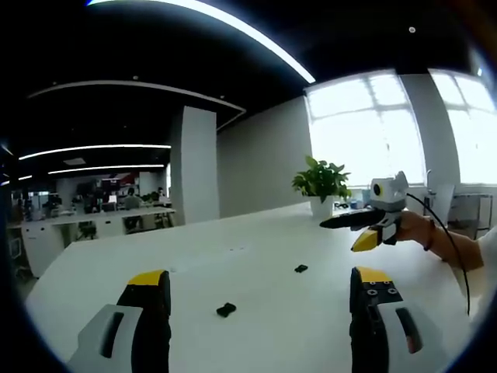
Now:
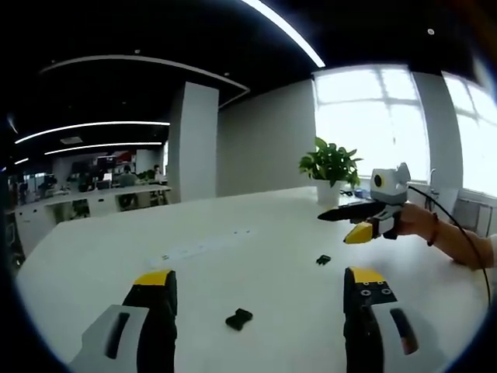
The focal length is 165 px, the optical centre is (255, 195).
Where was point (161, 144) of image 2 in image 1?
[164, 166]
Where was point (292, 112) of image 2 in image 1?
[287, 130]
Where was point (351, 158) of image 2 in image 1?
[340, 173]
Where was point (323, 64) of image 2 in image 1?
[313, 80]
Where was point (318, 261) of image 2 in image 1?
[295, 270]
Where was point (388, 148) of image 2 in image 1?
[382, 155]
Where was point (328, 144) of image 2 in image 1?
[319, 162]
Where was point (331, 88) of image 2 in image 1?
[324, 102]
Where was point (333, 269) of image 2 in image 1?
[309, 275]
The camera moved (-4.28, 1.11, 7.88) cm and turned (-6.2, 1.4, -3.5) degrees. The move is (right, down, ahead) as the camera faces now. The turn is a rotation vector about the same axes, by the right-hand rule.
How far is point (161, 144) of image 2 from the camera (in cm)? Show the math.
In image 1: (164, 166)
Lens distortion: too large to triangulate
Estimated depth ≈ 471.4 cm
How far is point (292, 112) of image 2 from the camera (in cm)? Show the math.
In image 1: (287, 130)
Lens distortion: too large to triangulate
Estimated depth ≈ 255.7 cm
